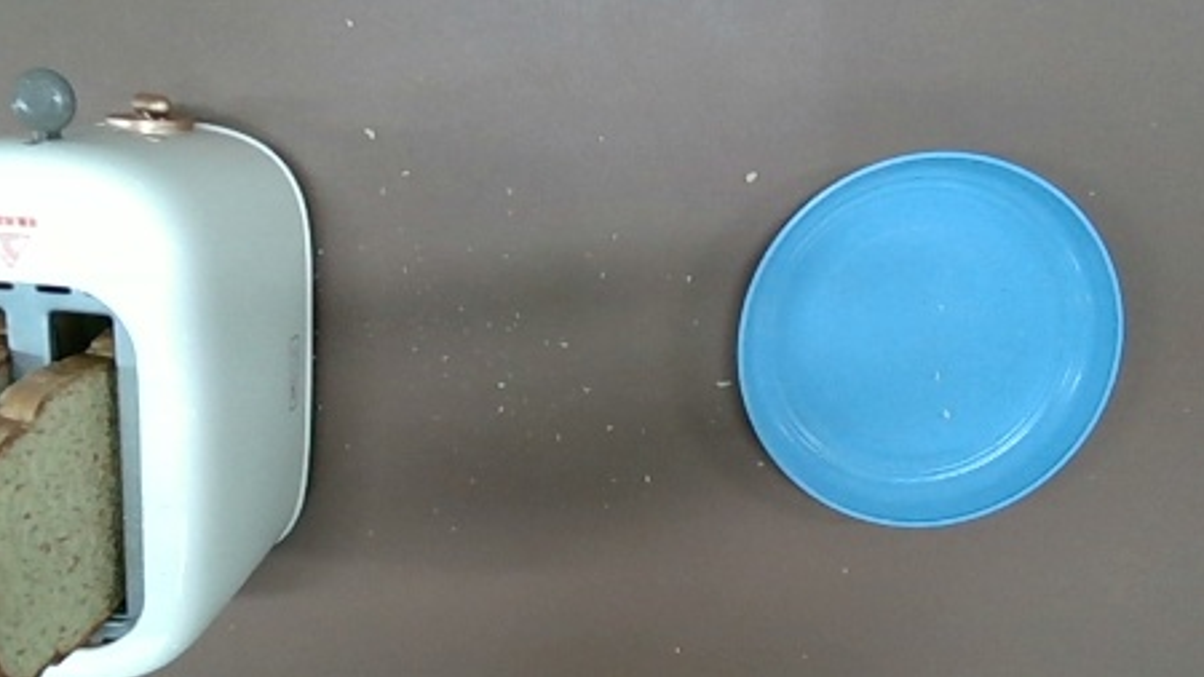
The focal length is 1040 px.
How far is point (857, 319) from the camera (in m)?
0.546
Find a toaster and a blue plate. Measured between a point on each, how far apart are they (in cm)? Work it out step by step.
Toaster: at (151, 223), depth ≈ 38.7 cm
Blue plate: at (929, 335), depth ≈ 54.8 cm
Offset in the image plane ≈ 34.5 cm
Depth offset = 54.8 - 38.7 = 16.1 cm
Total distance = √(offset in the image plane² + depth offset²) = √(34.5² + 16.1²) = 38.1 cm
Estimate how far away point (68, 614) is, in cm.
39.5
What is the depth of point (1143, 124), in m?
0.528
